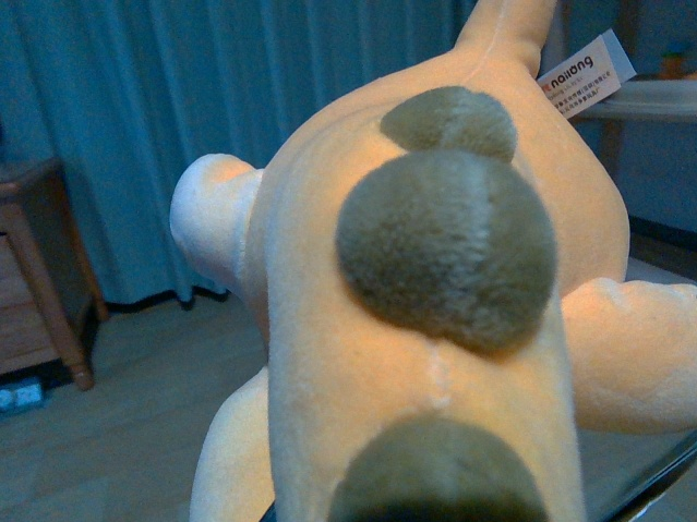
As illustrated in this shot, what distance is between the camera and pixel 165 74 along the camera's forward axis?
1.218 meters

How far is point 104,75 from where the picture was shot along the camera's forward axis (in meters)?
1.171

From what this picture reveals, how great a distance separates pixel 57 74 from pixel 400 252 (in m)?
1.384

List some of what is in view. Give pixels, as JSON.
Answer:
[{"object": "fabric tag", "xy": [585, 77]}, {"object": "orange-yellow plush animal", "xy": [427, 295]}]

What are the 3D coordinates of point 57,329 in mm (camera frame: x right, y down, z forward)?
(-672, 159, 993)

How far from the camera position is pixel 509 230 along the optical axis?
0.080 metres

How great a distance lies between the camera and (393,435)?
8.1cm

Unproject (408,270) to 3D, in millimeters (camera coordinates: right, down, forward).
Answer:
(10, 2, 75)

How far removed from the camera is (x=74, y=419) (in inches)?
37.38

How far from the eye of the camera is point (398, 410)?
8.1 cm

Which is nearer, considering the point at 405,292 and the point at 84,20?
the point at 405,292

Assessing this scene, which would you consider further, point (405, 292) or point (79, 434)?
point (79, 434)

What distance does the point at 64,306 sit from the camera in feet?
3.329

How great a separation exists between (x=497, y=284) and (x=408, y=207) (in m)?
0.021

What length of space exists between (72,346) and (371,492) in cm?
115.7

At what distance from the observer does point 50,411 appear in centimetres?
97.7

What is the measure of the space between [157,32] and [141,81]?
0.138 m

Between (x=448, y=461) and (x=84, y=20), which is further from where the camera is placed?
(x=84, y=20)
